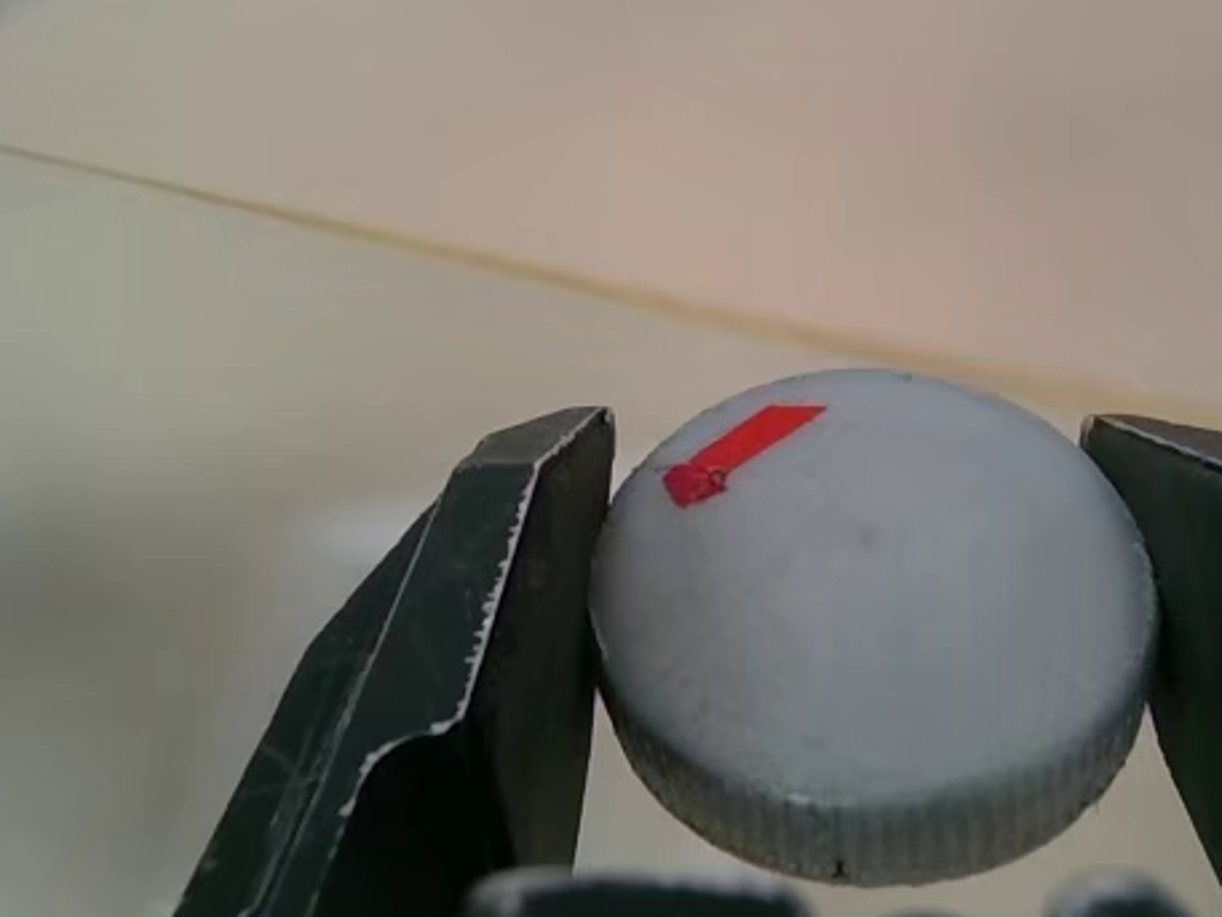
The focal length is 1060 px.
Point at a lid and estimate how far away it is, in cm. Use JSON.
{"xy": [867, 616], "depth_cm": 7.8}
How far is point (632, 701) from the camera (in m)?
0.078
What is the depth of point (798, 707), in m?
0.074
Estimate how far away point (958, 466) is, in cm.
9.1
